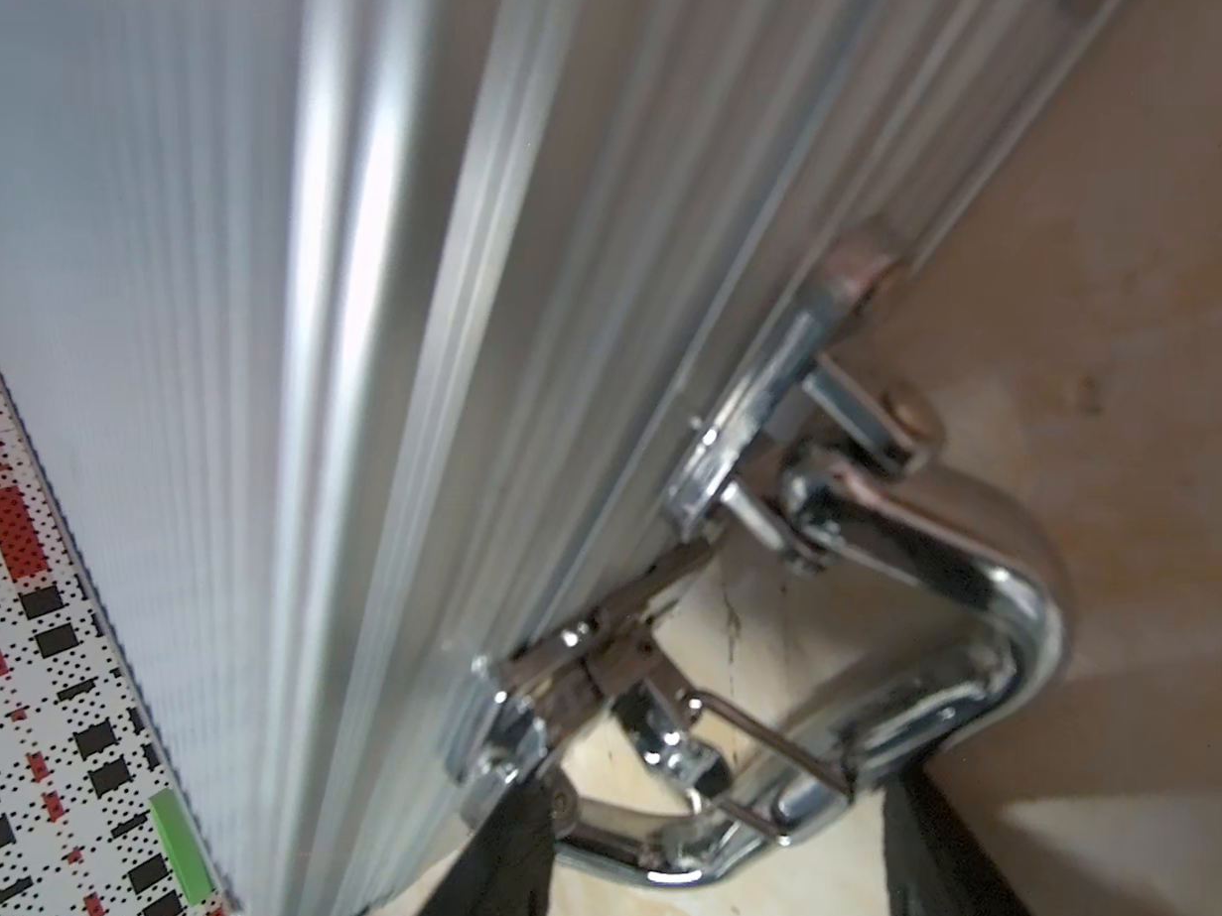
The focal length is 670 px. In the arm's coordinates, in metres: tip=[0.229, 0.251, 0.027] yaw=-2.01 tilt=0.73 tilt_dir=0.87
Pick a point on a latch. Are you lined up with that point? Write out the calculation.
Latch: pixel (899, 713)
Going straight down, the gripper lands at: (720, 800)
Gap right in the image ≈ 0.022 m
Gap up in the image ≈ 0.021 m
Image right, in the arm's axes = (cos(yaw), sin(yaw)) = (cos(-2.01), sin(-2.01)) = (-0.425, -0.905)
Image up, in the arm's axes = (-sin(yaw), cos(yaw)) = (0.905, -0.425)
Move = gap right × image right + gap up × image up = 0.022 × (-0.425, -0.905) + 0.021 × (0.905, -0.425) = (0.010, -0.029) m
Goal = tip + move = (0.229, 0.251) + (0.010, -0.029) = (0.239, 0.222) m
Distance to move = √(0.010² + (-0.029)²) = 0.031 m
Lined up (within 0.02 m)? 0.031 ≥ 0.02, so no
